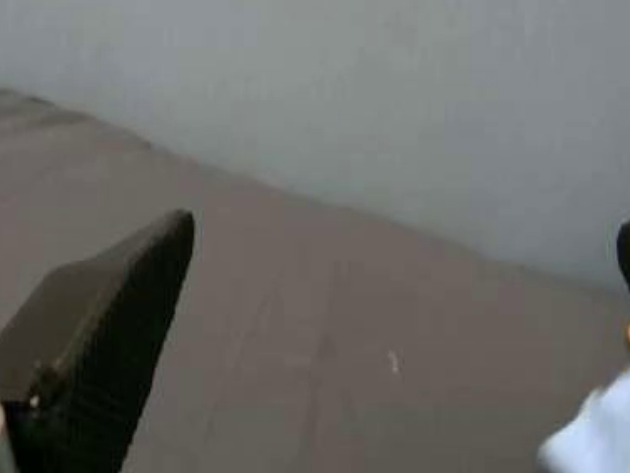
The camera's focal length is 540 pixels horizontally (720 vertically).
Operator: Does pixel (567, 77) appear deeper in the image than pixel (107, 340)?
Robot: Yes
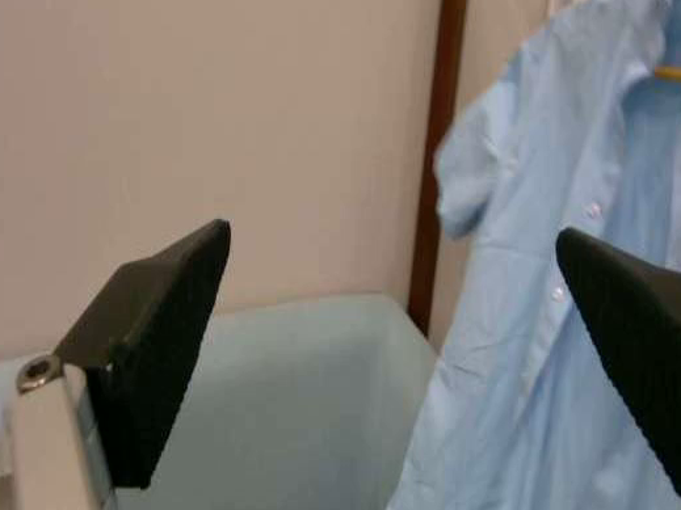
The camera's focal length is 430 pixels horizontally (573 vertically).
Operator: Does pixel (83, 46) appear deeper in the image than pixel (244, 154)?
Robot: No
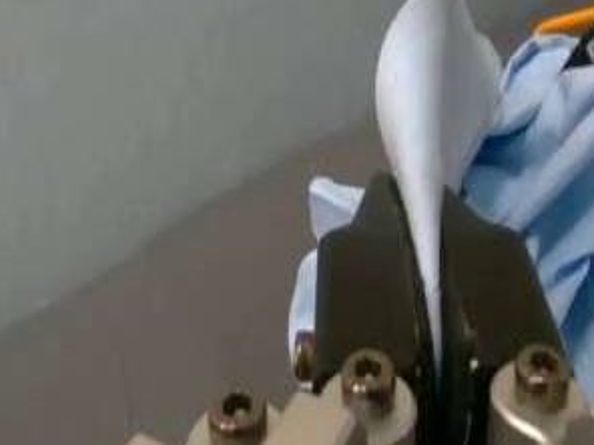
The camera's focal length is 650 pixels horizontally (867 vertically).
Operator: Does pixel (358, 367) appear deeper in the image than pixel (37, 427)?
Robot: No
